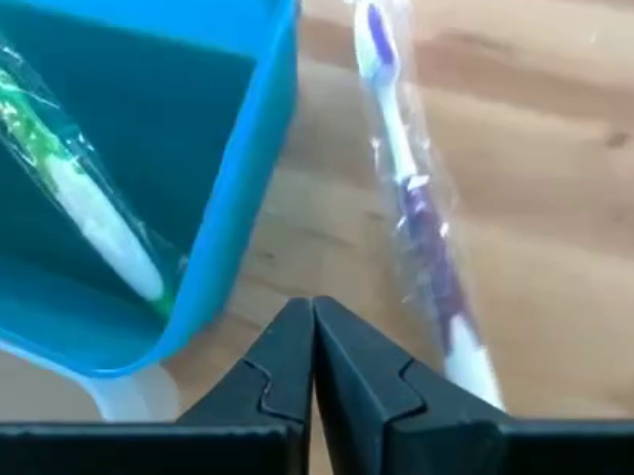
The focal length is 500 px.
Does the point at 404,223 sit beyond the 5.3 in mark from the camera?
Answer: yes
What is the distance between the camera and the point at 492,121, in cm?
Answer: 18.5 cm
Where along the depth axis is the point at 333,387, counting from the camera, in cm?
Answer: 8.3 cm
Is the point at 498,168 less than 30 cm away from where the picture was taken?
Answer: yes
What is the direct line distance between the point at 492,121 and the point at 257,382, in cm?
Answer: 15.1 cm
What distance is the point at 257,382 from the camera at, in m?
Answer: 0.066 m
